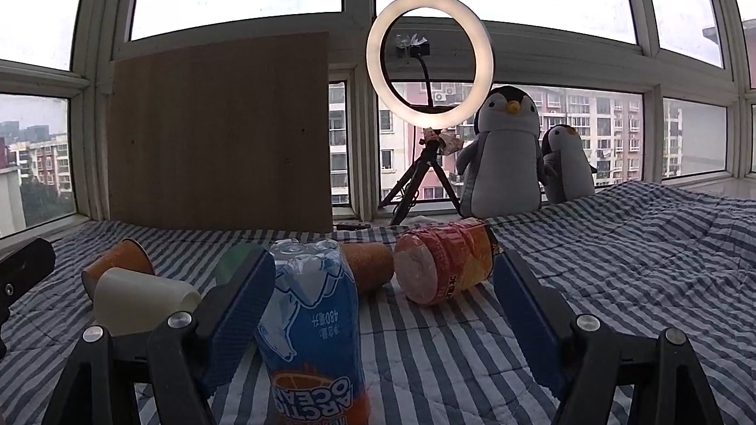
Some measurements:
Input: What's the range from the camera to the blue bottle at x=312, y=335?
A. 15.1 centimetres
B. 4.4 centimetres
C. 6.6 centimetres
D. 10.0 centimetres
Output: A
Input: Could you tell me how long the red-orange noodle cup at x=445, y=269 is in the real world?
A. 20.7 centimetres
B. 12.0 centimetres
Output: B
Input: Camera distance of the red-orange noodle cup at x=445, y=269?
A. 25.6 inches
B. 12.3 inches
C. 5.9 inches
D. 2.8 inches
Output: B
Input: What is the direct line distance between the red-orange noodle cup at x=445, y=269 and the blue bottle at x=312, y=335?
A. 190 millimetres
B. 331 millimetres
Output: A
